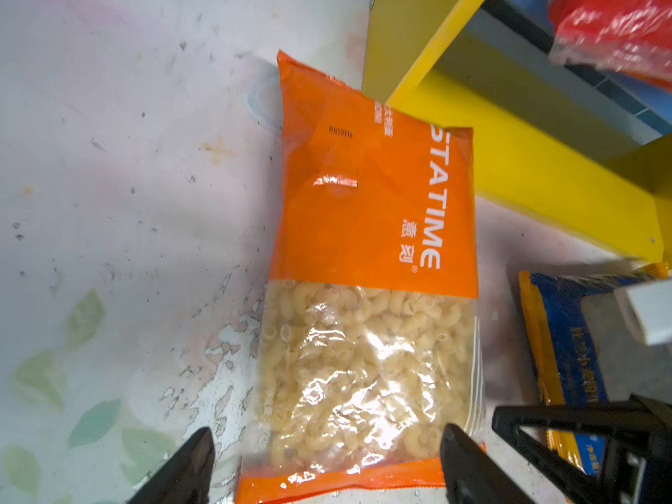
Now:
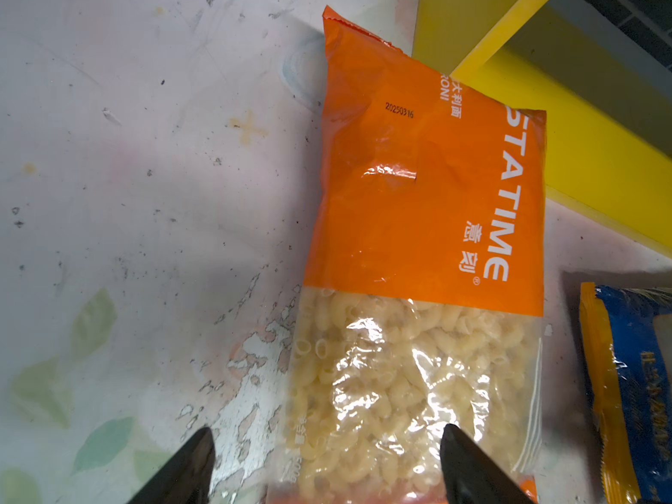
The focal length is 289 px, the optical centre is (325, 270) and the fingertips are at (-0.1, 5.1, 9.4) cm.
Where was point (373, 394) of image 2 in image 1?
[333, 371]
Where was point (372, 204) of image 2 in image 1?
[321, 208]
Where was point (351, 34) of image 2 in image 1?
[299, 72]
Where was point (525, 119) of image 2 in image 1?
[447, 135]
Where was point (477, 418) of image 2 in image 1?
[424, 388]
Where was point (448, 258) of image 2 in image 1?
[389, 251]
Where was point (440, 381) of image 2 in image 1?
[390, 356]
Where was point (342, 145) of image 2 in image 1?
[295, 161]
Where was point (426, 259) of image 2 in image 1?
[369, 251]
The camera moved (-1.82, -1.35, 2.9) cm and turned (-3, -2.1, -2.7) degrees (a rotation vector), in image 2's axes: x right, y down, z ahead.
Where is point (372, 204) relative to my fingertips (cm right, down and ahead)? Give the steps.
In image 1: (321, 208)
Lens distortion: small
Corrected for the turn = (321, 208) rotated by (3, 2.1, 2.7) degrees = (335, 192)
Shift in x = 335 - 372 = -37 px
Pixels from centre = 335 - 325 = 10 px
Depth = (focal length × move right - pixels from centre × move ahead) / shift = (289 × (-1.82) - 10 × 2.9) / (-37) = (-525.98 - 29) / (-37) = -554.98 / (-37) = 15.0 cm
Right of the camera ≈ 2.4 cm
Down from the camera ≈ -3.2 cm
Offset = (right, down, depth) - fingertips = (2.4, -3.2, 15.0) - (-0.1, 5.1, 9.4) = (2.5, -8.3, 5.6) cm
Between the fingers? no
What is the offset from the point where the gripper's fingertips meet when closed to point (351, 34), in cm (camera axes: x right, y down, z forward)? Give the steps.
In image 1: (299, 72)
Lens distortion: small
Corrected for the turn = (299, 72) rotated by (3, 2.1, 2.7) degrees = (319, 49)
Shift in x = 319 - 351 = -32 px
Pixels from centre = 319 - 325 = -6 px
Depth = (focal length × move right - pixels from centre × move ahead) / shift = (289 × (-1.82) - (-6) × 2.9) / (-32) = (-525.98 - (-17.4)) / (-32) = -508.58 / (-32) = 15.9 cm
Right of the camera ≈ 1.4 cm
Down from the camera ≈ -12.2 cm
Offset = (right, down, depth) - fingertips = (1.4, -12.2, 15.9) - (-0.1, 5.1, 9.4) = (1.5, -17.3, 6.5) cm
Between the fingers? no
